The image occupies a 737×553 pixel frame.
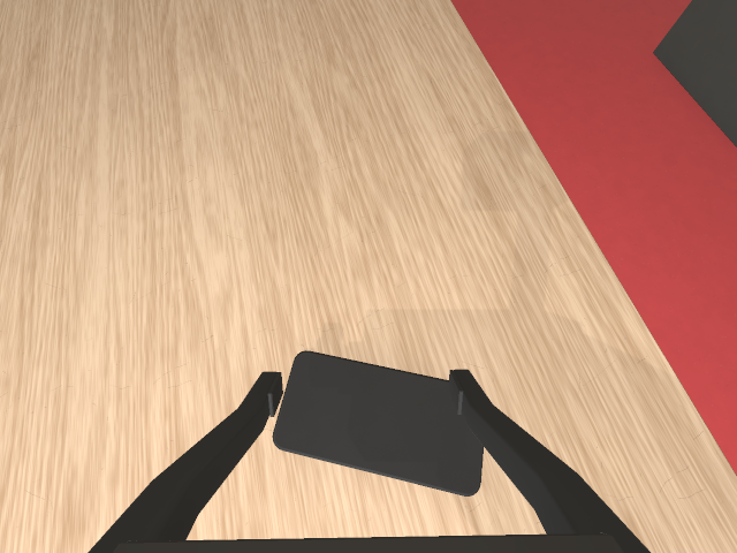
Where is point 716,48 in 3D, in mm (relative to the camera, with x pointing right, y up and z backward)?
(1366, 892, -1318)

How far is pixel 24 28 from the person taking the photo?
0.421 metres

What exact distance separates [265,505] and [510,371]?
19.2 centimetres

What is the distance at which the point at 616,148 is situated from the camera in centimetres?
136.9

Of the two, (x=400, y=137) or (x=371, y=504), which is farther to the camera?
(x=400, y=137)

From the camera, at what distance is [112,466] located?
0.235 m

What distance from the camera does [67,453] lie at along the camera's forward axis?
23.9cm

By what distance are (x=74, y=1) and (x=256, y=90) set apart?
31.4 cm

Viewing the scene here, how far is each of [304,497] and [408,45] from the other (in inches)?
17.48

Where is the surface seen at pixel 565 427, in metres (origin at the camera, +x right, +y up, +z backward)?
(0.136, -0.104, -0.231)

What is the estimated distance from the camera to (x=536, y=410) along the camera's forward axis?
23.6 cm

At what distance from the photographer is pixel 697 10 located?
1.347m

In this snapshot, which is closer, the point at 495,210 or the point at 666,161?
the point at 495,210

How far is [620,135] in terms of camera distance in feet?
4.566

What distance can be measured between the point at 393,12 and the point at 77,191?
396mm

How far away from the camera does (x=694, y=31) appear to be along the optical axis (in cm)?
137.3

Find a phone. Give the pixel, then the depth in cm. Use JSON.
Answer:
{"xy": [378, 423], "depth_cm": 22.9}

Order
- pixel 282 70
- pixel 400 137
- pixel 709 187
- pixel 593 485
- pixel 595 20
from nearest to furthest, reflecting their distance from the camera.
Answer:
1. pixel 593 485
2. pixel 400 137
3. pixel 282 70
4. pixel 709 187
5. pixel 595 20
